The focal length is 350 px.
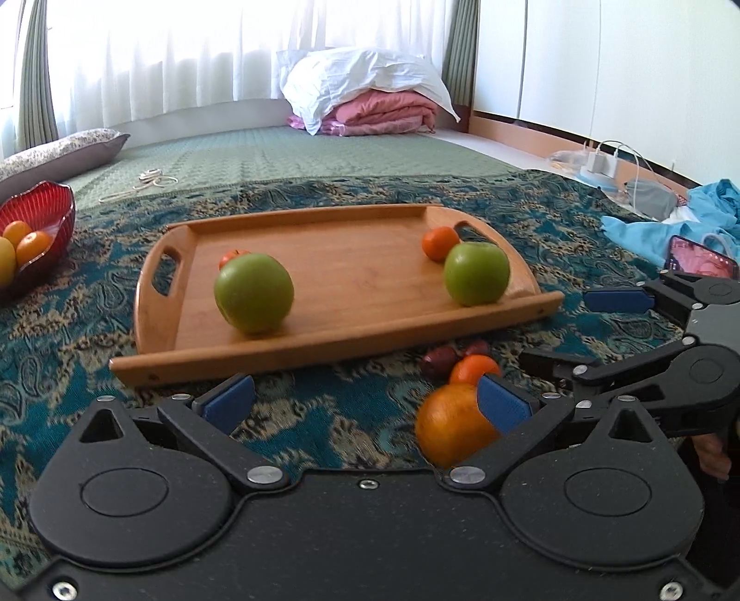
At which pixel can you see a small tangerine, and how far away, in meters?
(474, 368), 0.208 meters

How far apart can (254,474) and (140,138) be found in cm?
178.1

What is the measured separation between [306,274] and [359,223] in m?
0.144

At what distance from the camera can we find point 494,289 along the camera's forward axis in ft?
0.891

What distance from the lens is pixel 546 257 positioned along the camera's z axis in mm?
414

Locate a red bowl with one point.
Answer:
(42, 213)

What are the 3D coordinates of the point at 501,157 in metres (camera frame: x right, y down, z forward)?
(0.463, -0.465, 1.078)

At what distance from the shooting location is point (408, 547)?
43mm

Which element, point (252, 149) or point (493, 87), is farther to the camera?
point (493, 87)

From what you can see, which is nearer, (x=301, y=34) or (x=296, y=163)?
(x=296, y=163)

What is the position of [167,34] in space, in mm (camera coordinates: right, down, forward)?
(-914, -1170, 1036)

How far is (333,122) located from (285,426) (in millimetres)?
1318

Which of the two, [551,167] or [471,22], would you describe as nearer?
[551,167]

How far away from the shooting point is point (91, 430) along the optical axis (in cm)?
6.5

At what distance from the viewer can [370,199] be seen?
21.65 inches

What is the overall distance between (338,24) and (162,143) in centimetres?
102.8

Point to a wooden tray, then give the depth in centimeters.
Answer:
(352, 278), 32.7 centimeters

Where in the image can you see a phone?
[699,264]

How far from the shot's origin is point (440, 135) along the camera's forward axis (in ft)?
4.720

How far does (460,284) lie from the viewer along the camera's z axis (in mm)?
275

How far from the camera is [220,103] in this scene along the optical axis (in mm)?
1350
